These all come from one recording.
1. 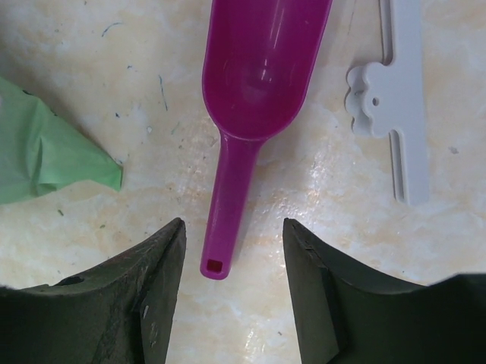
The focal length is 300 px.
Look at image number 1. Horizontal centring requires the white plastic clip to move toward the left.
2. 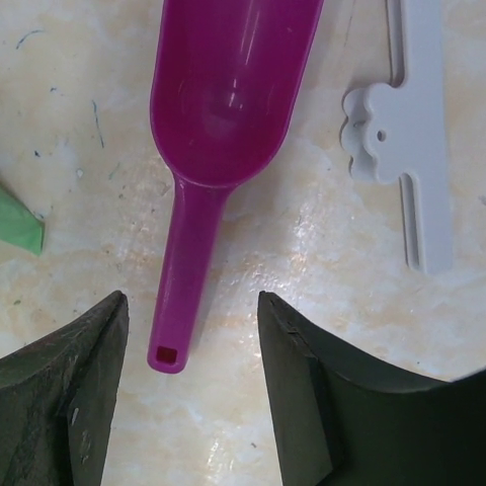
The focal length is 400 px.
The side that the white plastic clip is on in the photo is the right.
